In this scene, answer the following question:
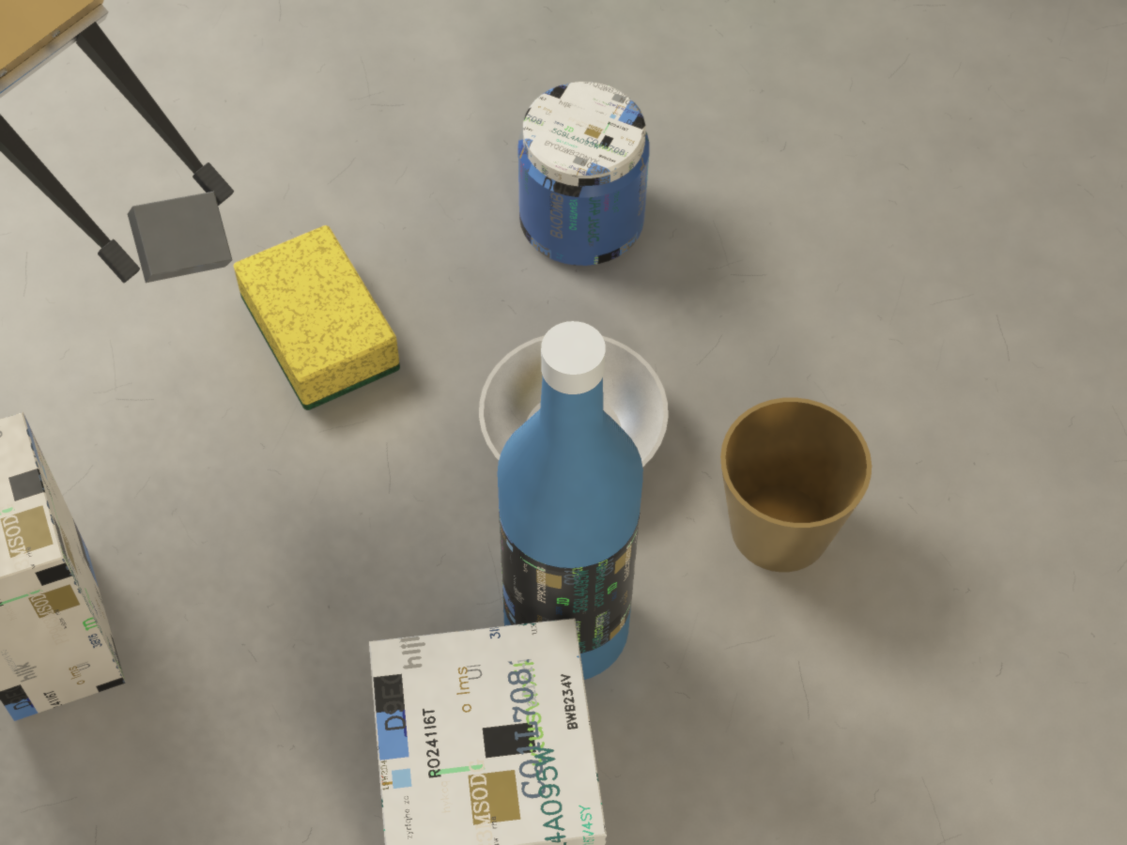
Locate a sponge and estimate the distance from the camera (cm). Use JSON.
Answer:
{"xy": [317, 317], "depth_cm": 116.2}

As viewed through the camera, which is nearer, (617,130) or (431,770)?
(431,770)

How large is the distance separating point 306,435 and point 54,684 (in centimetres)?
22.9

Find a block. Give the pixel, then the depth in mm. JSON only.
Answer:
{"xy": [179, 237], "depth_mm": 913}

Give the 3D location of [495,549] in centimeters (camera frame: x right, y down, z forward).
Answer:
(-4.3, 7.9, 111.6)

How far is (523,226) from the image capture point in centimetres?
123.2

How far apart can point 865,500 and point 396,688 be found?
0.345m

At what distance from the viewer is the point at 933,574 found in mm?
1110

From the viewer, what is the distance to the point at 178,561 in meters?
1.110

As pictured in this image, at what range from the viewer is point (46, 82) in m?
1.316

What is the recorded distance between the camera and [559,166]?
1.150m

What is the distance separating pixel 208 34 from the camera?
134.3cm

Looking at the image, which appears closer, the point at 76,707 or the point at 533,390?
the point at 76,707

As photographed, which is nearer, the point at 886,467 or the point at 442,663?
the point at 442,663

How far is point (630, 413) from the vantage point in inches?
45.63

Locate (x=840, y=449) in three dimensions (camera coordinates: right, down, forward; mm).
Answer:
(168, 16, 1086)

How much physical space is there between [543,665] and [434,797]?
0.307 feet

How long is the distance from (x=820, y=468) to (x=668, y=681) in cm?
16.4

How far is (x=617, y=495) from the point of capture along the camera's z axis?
2.981 feet
